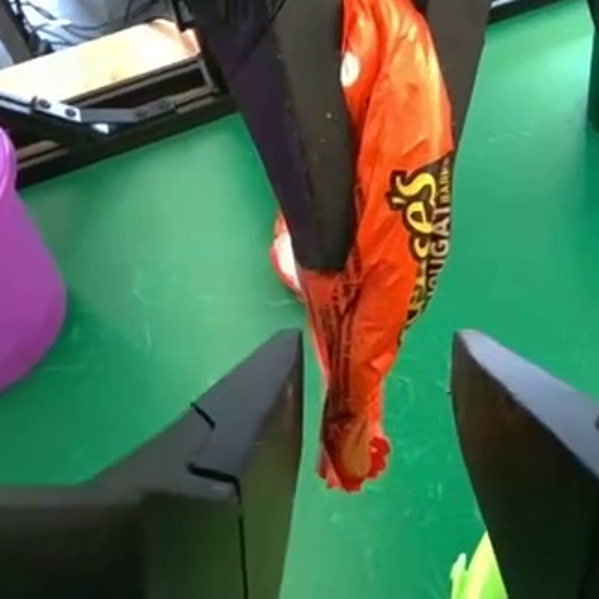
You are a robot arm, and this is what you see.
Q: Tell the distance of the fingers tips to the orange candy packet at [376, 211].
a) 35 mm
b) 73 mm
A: a)
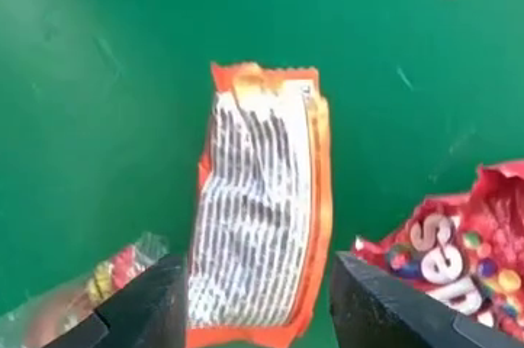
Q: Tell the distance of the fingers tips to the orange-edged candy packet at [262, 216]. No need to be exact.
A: 20 mm
